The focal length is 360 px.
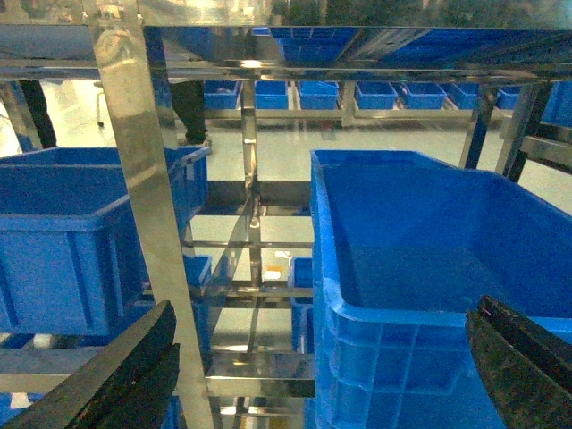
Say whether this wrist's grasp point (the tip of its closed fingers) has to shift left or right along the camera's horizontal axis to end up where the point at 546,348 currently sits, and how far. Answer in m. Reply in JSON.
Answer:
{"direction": "right", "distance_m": 0.045}

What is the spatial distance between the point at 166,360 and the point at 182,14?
23.2cm

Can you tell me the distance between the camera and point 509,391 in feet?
0.28

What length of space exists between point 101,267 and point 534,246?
23.72 inches

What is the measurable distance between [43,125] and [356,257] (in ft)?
3.30

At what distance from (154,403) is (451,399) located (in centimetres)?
28.3

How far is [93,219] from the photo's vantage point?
42.6cm

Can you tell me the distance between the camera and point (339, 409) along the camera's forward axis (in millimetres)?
318

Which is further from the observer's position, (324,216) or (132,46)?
(324,216)

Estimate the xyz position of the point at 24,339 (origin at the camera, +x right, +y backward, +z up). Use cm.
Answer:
(-36.6, -49.2, -15.9)

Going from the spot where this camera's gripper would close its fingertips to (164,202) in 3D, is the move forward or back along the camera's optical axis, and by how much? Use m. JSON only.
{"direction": "forward", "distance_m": 0.208}

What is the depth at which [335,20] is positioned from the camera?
239mm

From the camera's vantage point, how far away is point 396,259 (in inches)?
26.54

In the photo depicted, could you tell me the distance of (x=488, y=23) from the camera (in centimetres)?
24.6

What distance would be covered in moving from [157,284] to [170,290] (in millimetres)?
13

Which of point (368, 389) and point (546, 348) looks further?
point (368, 389)

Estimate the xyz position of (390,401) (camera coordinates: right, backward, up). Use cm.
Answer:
(8.1, -30.0, -14.9)

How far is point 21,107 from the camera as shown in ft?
3.31

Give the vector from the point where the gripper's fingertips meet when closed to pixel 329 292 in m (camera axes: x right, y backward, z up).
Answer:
(0.020, -0.186, -0.033)

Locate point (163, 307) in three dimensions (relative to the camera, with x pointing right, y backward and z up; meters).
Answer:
(-0.033, -0.093, -0.022)

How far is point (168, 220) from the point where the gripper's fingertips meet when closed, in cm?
24.8

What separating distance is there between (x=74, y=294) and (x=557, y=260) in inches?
24.91

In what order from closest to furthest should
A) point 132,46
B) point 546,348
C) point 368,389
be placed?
point 546,348 < point 132,46 < point 368,389

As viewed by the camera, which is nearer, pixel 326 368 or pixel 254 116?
pixel 326 368

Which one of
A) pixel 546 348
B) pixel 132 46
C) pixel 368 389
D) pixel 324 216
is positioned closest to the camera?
pixel 546 348

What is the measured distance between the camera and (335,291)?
0.940 ft

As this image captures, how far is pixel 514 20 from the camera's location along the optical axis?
24.6 cm
